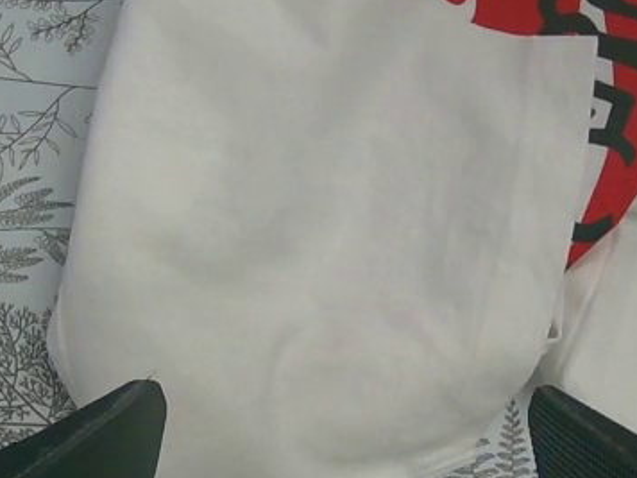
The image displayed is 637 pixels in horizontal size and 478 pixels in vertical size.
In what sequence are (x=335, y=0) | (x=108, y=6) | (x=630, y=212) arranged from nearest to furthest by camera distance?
(x=335, y=0) < (x=108, y=6) < (x=630, y=212)

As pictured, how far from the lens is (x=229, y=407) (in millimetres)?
227

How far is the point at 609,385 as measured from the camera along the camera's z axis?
0.293 metres

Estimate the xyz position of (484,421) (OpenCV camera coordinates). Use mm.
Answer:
(63, 70, 261)

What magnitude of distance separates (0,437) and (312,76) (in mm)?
157

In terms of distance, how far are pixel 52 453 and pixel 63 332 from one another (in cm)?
12.3

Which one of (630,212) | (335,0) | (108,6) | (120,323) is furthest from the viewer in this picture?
(630,212)

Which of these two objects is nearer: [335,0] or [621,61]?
[335,0]

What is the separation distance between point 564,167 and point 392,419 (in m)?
0.111

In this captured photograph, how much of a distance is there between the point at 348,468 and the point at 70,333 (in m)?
0.108

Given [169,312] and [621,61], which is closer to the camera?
[169,312]

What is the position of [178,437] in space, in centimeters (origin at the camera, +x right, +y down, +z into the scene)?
(-4.5, 6.3, 22.1)

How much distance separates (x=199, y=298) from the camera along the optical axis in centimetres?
22.9

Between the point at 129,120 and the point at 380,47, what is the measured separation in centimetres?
9.3

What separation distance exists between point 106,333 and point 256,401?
0.173 ft

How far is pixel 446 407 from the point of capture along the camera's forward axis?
0.832 ft

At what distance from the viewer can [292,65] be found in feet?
0.792

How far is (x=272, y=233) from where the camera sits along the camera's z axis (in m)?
0.240

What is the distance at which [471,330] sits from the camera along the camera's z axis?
0.818 feet

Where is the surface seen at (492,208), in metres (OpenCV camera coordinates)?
(0.063, -0.011, 0.253)

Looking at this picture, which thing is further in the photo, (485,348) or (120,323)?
(485,348)

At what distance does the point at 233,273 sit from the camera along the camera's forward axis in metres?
0.234

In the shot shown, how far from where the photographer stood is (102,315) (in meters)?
0.220
